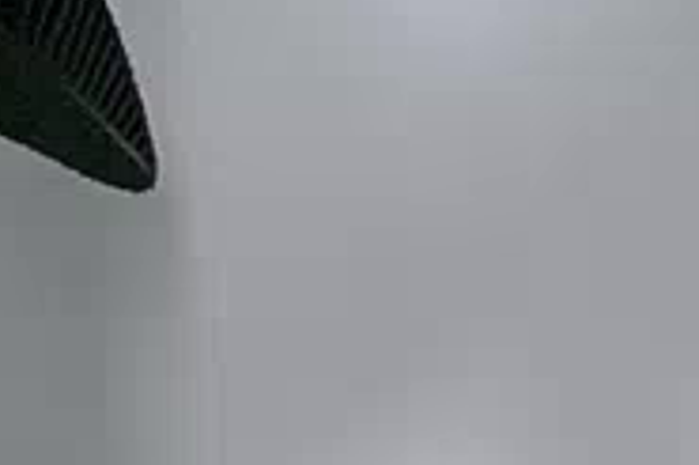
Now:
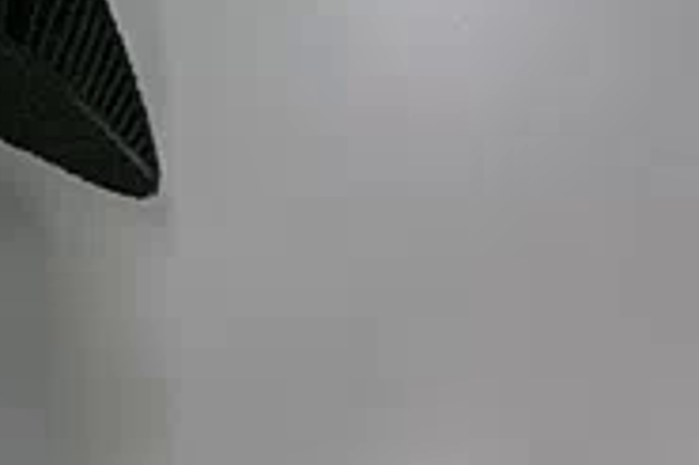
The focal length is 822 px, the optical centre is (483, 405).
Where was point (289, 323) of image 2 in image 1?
[277, 300]
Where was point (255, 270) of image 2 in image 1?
[245, 252]
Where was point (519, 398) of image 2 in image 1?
[497, 370]
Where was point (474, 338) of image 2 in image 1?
[453, 314]
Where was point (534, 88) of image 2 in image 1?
[516, 78]
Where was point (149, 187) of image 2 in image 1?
[146, 181]
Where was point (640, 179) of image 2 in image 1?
[621, 162]
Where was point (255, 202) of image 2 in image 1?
[245, 190]
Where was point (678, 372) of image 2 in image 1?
[656, 346]
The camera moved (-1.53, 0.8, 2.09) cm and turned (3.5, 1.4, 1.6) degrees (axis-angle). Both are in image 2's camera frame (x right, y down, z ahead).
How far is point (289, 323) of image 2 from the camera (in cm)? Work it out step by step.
Same point in image 1: (277, 300)
Lens distortion: small
With the camera's turn undone = (277, 300) rotated by (-3.5, -1.4, -1.6) degrees = (255, 356)
Shift in x = 255 - 289 = -34 px
Pixels from centre = 255 - 483 = -228 px
Depth = (focal length * move right - pixels from centre * move ahead) / shift = (822 * (-1.53) - (-228) * 2.09) / (-34) = (-1257.66 - (-476.52)) / (-34) = -781.14 / (-34) = 23.0 cm
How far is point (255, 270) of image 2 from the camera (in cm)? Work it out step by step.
Same point in image 1: (245, 252)
Lens distortion: small
With the camera's turn undone = (245, 252) rotated by (-3.5, -1.4, -1.6) degrees = (222, 309)
Shift in y = 309 - 270 = 39 px
Pixels from centre = 309 - 405 = -96 px
Depth = (focal length * move down - pixels from centre * move ahead) / shift = (822 * 0.8 - (-96) * 2.09) / 39 = (657.6 - (-200.64)) / 39 = 858.24 / 39 = 22.0 cm
